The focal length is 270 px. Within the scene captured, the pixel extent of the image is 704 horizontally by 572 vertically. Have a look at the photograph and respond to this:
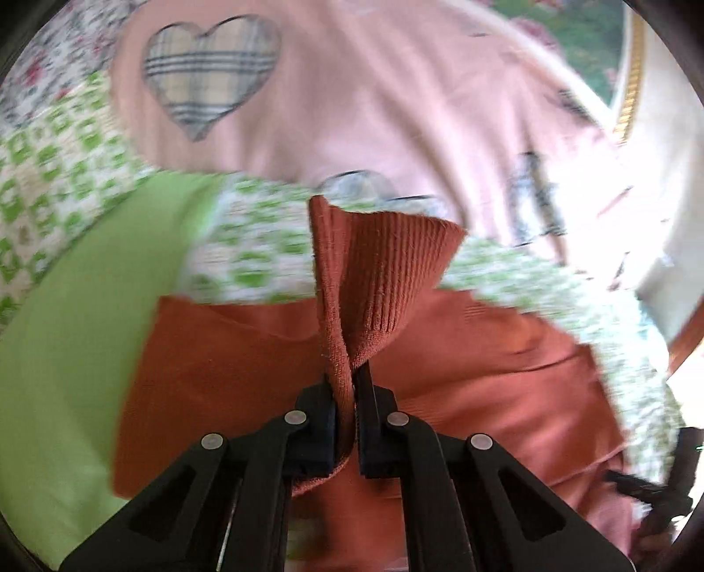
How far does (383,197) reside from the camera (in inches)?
15.97

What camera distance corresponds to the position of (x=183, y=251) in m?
0.26

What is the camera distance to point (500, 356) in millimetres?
290

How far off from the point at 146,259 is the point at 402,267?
0.28m

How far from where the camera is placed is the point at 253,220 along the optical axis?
0.32m

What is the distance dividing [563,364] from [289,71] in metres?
0.57

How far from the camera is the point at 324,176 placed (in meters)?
0.38

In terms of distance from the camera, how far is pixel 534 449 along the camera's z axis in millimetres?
206

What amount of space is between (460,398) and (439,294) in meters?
0.13

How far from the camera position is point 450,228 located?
0.14 meters

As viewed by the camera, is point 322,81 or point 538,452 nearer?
point 538,452

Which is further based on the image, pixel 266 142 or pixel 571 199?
pixel 571 199

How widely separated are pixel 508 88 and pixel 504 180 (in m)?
0.17

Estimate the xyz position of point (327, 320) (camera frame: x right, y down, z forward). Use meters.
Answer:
(-0.008, 0.010, 0.111)

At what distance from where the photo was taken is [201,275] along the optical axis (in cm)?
24.9

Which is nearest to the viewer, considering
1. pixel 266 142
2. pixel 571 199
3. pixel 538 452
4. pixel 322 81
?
pixel 538 452

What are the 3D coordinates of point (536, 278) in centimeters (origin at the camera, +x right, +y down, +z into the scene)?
(36.5, -3.4, 42.8)
